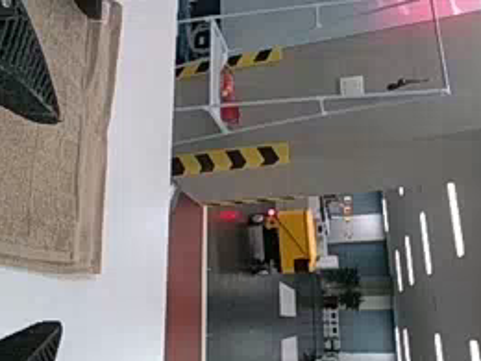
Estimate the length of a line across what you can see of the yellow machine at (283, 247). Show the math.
Physical span ≈ 70.6 cm
Edge pixels: (283, 211), (283, 273)
Apparent span = 273 - 211 = 62 px
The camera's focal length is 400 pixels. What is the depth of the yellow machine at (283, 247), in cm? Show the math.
Depth = focal length * physical span / apparent span = 400 * 70.6 / 62 = 455.5 cm
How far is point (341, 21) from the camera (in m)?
2.23
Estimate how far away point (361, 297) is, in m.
13.11
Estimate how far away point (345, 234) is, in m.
13.49
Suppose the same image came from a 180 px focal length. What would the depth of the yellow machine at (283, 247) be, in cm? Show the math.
Depth = focal length * physical span / apparent span = 180 * 70.6 / 62 = 205.0 cm
